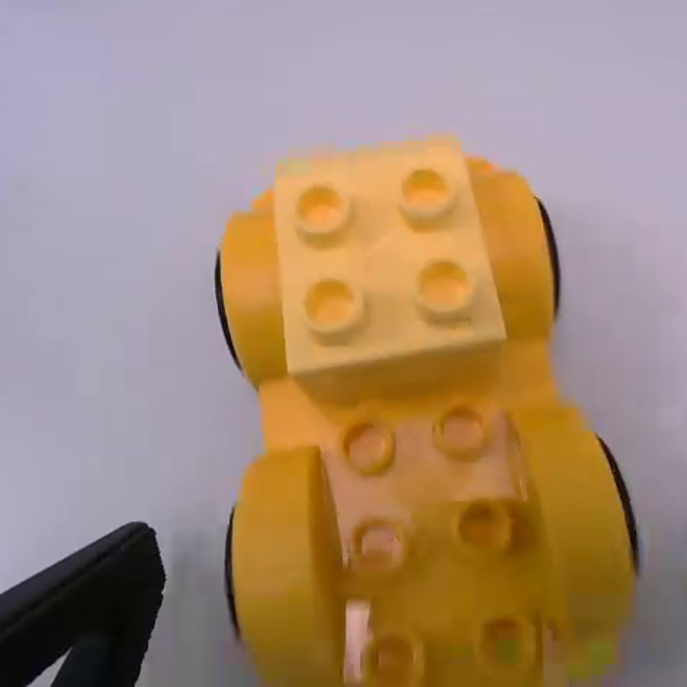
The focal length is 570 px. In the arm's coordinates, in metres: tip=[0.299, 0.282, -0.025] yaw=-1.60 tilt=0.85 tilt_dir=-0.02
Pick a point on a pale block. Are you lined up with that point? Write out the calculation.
Pale block: at (389, 250)
Going straight down, the gripper lands at: (432, 553)
Error right in the image ~ -0.006 m
Error up in the image ~ 0.043 m
Image right, in the arm's axes = (cos(yaw), sin(yaw)) = (cos(-1.60), sin(-1.60)) = (-0.029, -1.000)
Image up, in the arm's axes = (-sin(yaw), cos(yaw)) = (1.000, -0.029)
Move = error right * image right + error up * image up = -0.006 * (-0.029, -1.000) + 0.043 * (1.000, -0.029) = (0.043, 0.005) m
Goal = tip + move = (0.299, 0.282) + (0.043, 0.005) = (0.342, 0.287) m
Length of the move = sqrt(0.043**2 + 0.005**2) = 0.043 m
Lined up (within 0.02 m)? 0.043 >= 0.02, so no
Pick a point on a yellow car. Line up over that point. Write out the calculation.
Yellow car: at (413, 378)
Going straight down, the gripper lands at: (432, 553)
Error right in the image ~ -0.003 m
Error up in the image ~ 0.026 m
Image right, in the arm's axes = (cos(yaw), sin(yaw)) = (cos(-1.60), sin(-1.60)) = (-0.029, -1.000)
Image up, in the arm's axes = (-sin(yaw), cos(yaw)) = (1.000, -0.029)
Move = error right * image right + error up * image up = -0.003 * (-0.029, -1.000) + 0.026 * (1.000, -0.029) = (0.026, 0.002) m
Goal = tip + move = (0.299, 0.282) + (0.026, 0.002) = (0.325, 0.284) m
Length of the move = sqrt(0.026**2 + 0.002**2) = 0.026 m
Lined up already (within 0.02 m)? 0.026 >= 0.02, so no
